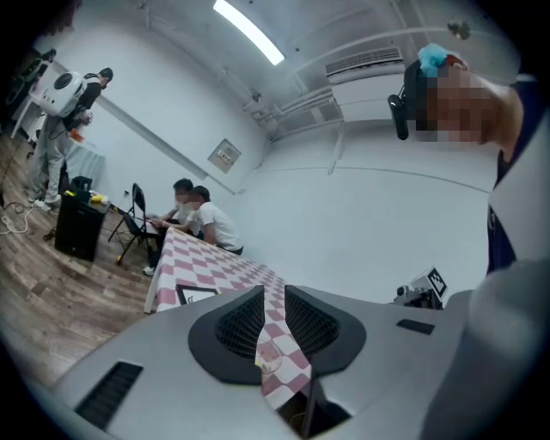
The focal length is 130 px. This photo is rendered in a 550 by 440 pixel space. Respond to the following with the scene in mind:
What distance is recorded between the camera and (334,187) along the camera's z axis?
1.274 metres

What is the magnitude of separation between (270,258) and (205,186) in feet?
6.145

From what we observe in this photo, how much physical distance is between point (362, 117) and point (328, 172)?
0.867m

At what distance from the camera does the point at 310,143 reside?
1.891 m

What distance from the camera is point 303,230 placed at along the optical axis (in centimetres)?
128.3

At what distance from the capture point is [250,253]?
1.589m

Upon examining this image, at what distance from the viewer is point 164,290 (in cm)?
27.8

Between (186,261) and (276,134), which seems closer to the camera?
(186,261)

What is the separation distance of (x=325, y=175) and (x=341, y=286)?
46.53 inches

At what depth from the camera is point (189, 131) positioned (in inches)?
69.58

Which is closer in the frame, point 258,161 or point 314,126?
point 314,126

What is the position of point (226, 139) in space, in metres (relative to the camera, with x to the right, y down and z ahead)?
(-0.923, -1.587, 2.197)

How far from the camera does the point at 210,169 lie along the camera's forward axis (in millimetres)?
2203

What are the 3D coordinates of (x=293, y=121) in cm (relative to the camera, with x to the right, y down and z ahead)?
(36.8, -188.7, 208.7)

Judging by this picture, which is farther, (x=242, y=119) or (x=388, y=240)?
(x=242, y=119)

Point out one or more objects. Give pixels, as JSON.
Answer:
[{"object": "cup", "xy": [270, 360]}]

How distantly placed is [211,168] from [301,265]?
7.402 ft

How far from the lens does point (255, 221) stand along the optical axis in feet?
5.964
